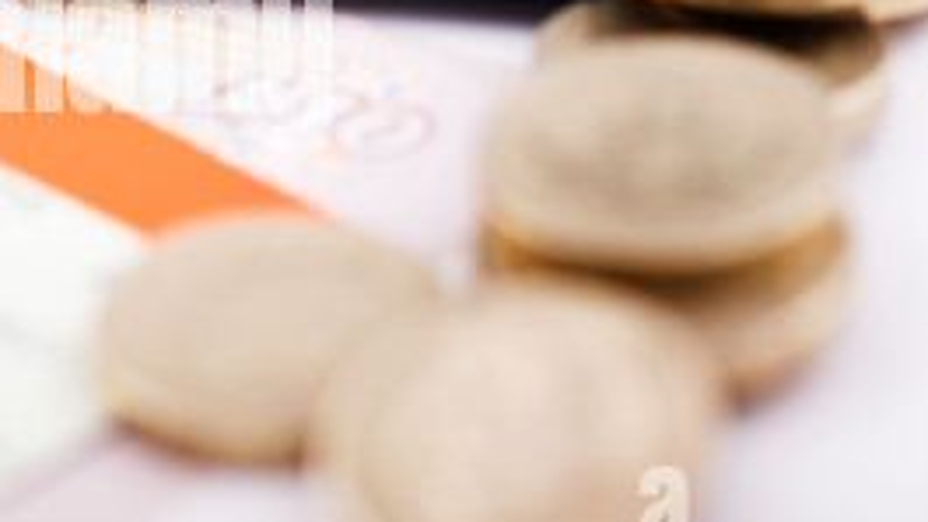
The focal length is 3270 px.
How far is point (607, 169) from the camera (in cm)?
18.3
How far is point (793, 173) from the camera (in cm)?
18.0
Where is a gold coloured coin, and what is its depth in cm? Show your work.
Pixel: (513, 436)
Edge pixels: (316, 499), (716, 369)
Span in pixels = sqrt((716 - 316)^2 + (499 - 369)^2) = 421 px
Real span ≈ 2.2 cm
Depth = focal length * real span / span in pixels = 3270 * 2.2 / 421 = 17.1 cm
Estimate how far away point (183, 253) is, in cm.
19.1
